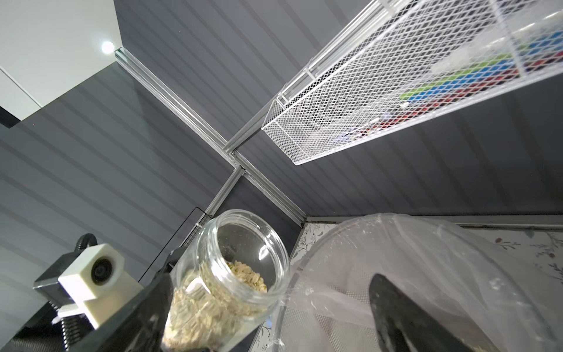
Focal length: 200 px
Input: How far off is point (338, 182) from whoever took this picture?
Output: 23.9 inches
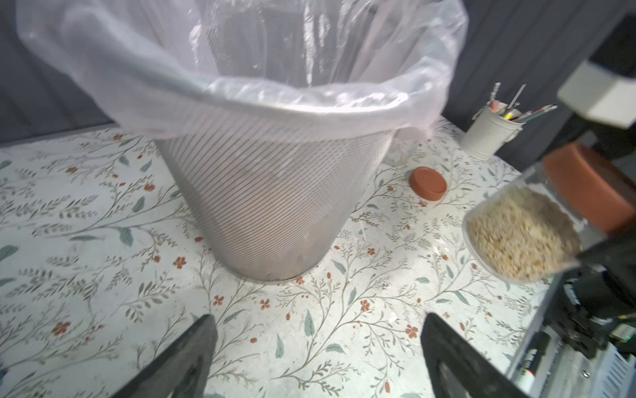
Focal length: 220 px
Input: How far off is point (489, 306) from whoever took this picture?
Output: 14.6 inches
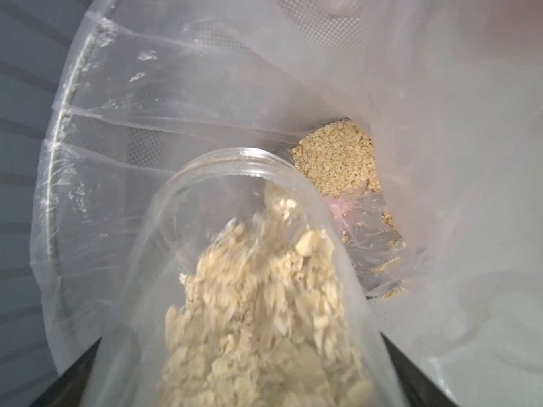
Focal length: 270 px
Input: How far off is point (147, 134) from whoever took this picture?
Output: 7.2 inches
